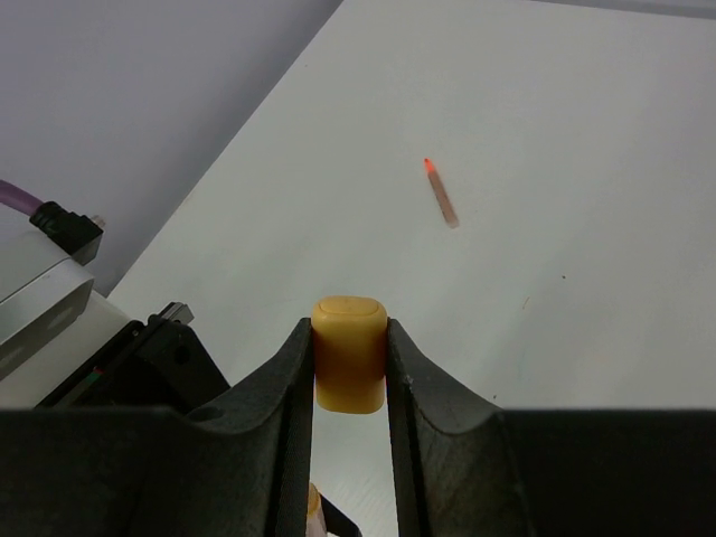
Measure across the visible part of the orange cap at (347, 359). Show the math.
Real size ≈ 4.0 cm
Endpoints: (346, 413), (350, 295)
Size in the image = √((350 - 346)² + (413 - 295)²) = 118 px
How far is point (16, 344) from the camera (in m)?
0.125
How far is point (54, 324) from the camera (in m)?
0.141
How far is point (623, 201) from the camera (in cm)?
44.1
